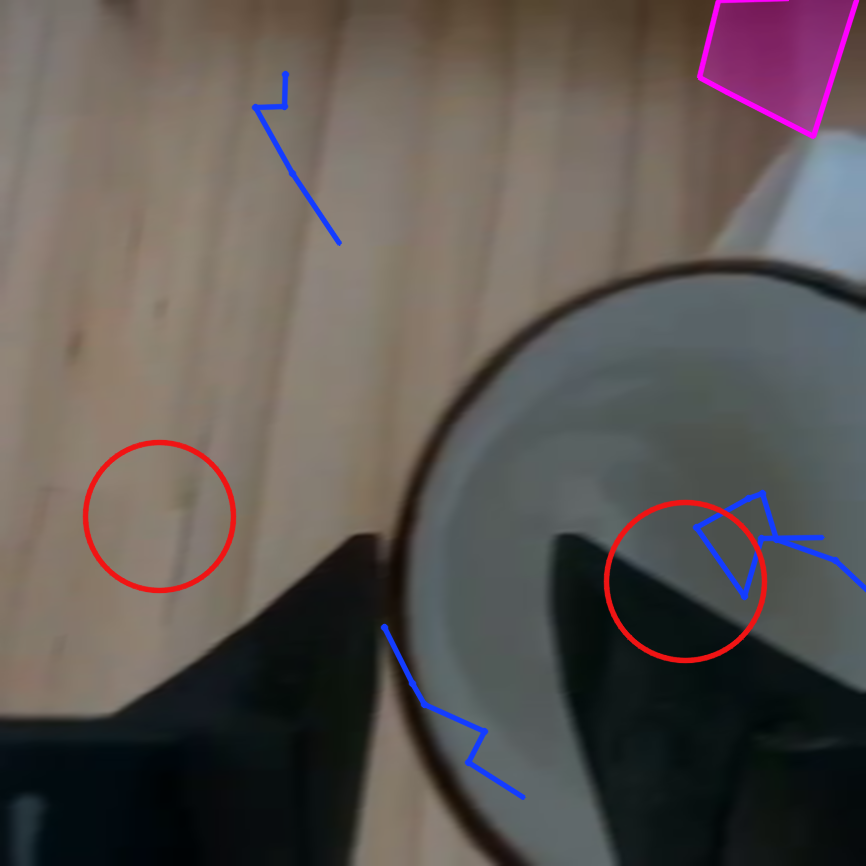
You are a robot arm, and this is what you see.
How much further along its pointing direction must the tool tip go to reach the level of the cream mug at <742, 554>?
0.012 m.

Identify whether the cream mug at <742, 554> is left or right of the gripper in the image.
Right.

